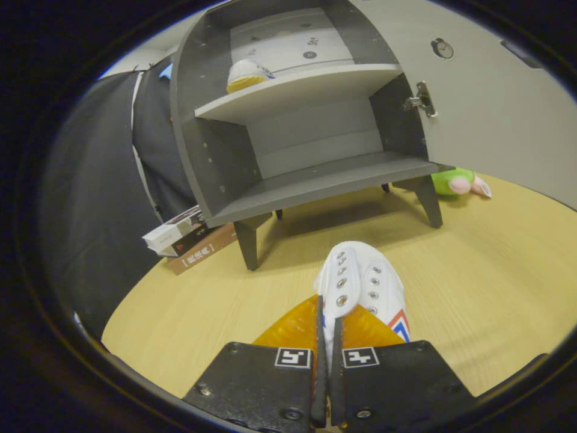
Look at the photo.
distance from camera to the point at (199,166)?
approx. 27.3 cm
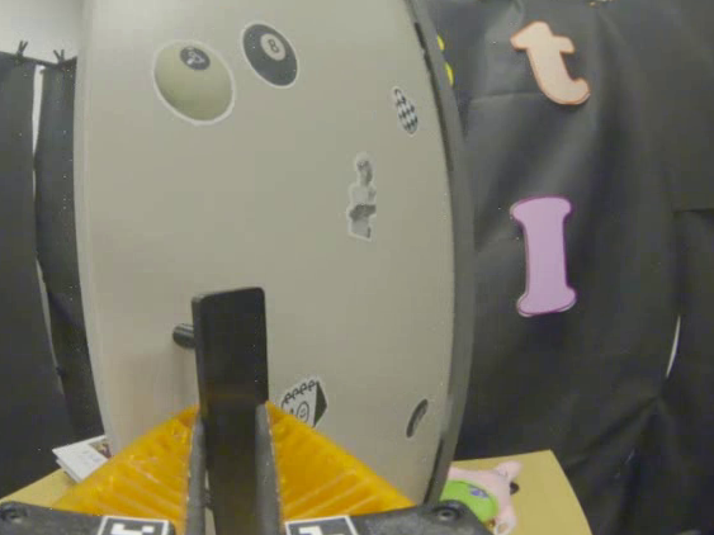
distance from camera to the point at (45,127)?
approx. 91.2 cm
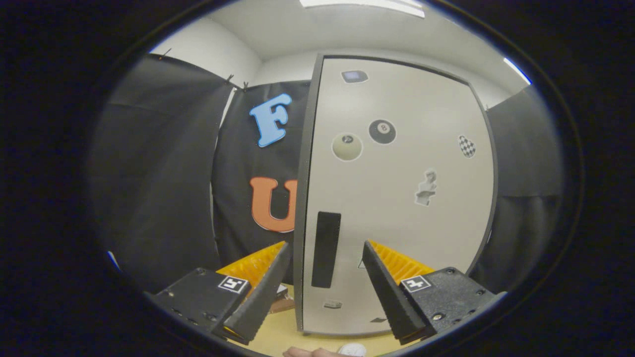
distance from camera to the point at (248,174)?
approx. 84.4 cm
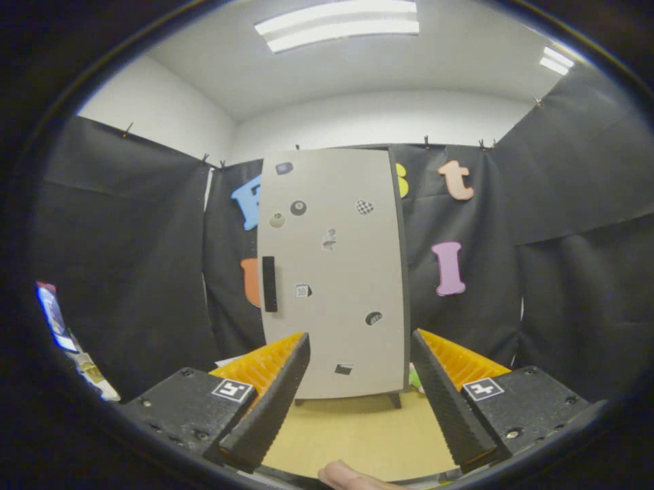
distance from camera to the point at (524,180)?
approx. 67.5 cm
